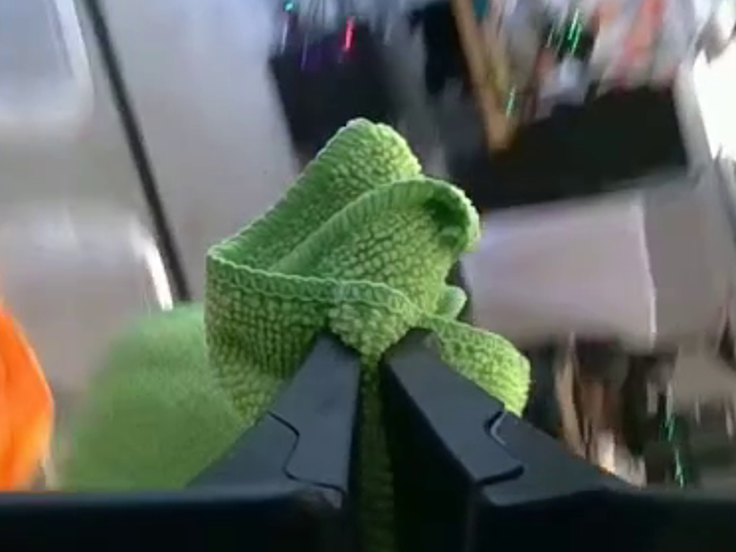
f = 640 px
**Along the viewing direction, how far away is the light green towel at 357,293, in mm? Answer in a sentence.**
The light green towel at 357,293 appears at a camera distance of 103 mm.

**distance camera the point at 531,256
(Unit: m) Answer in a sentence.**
The point at 531,256 appears at a camera distance of 2.781 m.

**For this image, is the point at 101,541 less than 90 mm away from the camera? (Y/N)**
Y

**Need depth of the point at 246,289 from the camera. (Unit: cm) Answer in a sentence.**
The point at 246,289 is at a depth of 10.9 cm.

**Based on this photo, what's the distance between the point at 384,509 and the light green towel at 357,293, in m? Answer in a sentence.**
The point at 384,509 and the light green towel at 357,293 sit about 0.032 m from each other.

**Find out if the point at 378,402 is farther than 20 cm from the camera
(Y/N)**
N

